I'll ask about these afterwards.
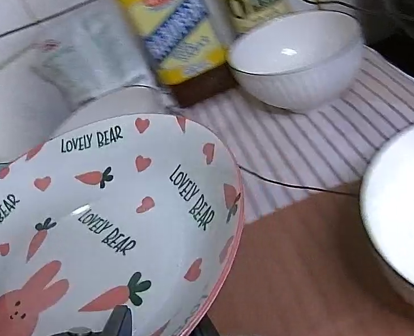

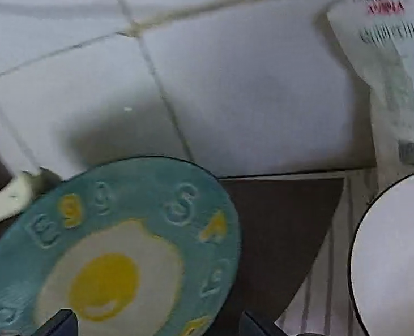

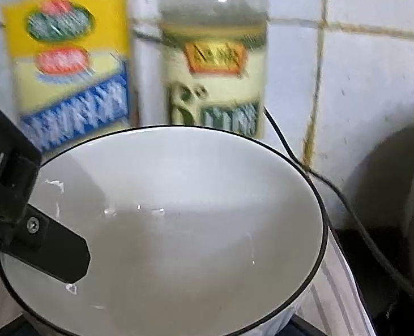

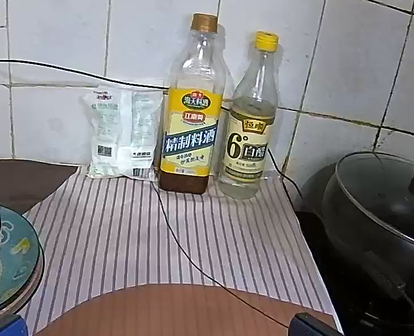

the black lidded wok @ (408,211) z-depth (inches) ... 19
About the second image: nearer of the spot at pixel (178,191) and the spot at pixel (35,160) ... spot at pixel (178,191)
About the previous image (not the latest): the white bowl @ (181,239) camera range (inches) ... 7
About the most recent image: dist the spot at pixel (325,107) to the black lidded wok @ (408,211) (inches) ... 10
